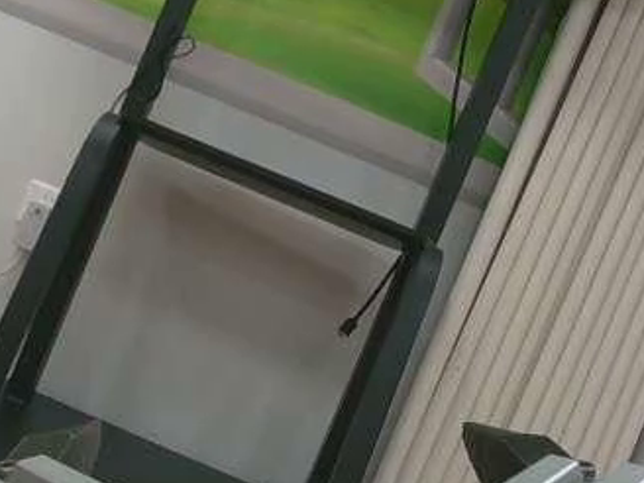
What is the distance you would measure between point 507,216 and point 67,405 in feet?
2.745

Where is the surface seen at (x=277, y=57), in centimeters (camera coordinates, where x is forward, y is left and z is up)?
(138.1, 8.1, 32.8)

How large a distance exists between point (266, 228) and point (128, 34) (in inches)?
16.77

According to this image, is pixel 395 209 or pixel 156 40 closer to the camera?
pixel 156 40

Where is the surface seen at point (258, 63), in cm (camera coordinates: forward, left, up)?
(137.9, 11.6, 31.7)

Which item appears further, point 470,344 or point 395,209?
point 395,209

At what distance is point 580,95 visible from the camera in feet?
4.221

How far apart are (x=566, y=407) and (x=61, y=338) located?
0.875 metres

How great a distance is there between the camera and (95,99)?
4.440 ft

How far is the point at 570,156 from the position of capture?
1.283 metres

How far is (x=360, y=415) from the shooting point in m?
1.091

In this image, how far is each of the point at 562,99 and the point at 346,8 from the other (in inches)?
15.84

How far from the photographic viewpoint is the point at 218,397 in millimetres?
1385

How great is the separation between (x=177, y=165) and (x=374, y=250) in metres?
0.384

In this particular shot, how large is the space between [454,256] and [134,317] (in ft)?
1.924

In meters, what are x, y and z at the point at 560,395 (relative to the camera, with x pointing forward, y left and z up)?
(1.281, -0.384, -0.251)

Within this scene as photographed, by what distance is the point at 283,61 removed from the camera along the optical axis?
138.2 centimetres

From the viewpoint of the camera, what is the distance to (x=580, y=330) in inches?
50.54

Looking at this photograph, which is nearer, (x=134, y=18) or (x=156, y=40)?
(x=156, y=40)

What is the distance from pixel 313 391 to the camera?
1399 mm

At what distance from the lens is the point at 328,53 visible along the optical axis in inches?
54.69
